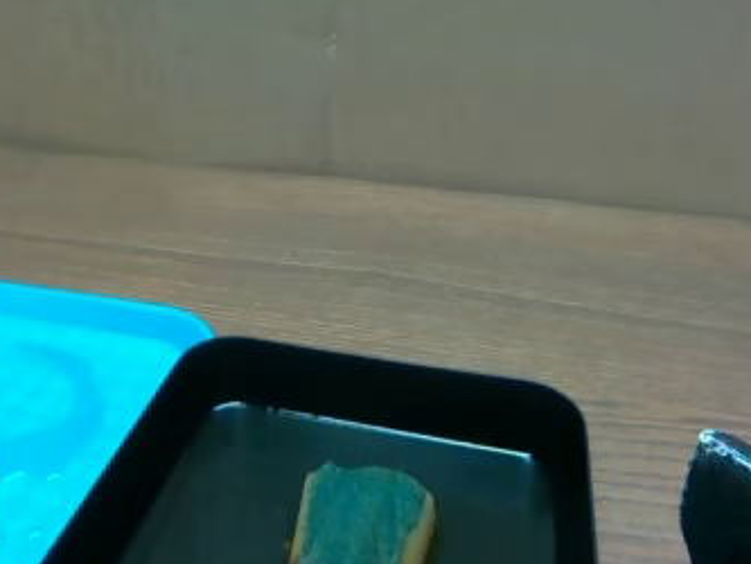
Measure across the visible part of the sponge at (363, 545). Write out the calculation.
Actual size ~ 4.9 cm
Edges: (295, 529), (422, 560)
Size in the image = sqrt((422 - 295)**2 + (560 - 529)**2) = 131 px
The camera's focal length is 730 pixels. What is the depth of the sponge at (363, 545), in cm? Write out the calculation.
Depth = focal length * actual size / size in the image = 730 * 4.9 / 131 = 27.3 cm
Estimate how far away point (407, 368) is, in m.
0.344
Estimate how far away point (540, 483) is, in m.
0.327
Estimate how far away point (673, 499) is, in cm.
32.6
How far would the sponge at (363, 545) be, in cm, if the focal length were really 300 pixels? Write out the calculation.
Depth = focal length * actual size / size in the image = 300 * 4.9 / 131 = 11.2 cm
